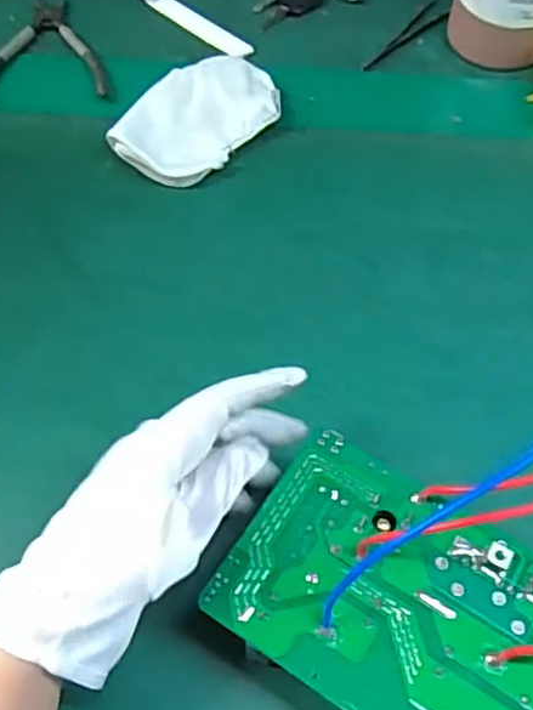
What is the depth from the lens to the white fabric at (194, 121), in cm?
53.6
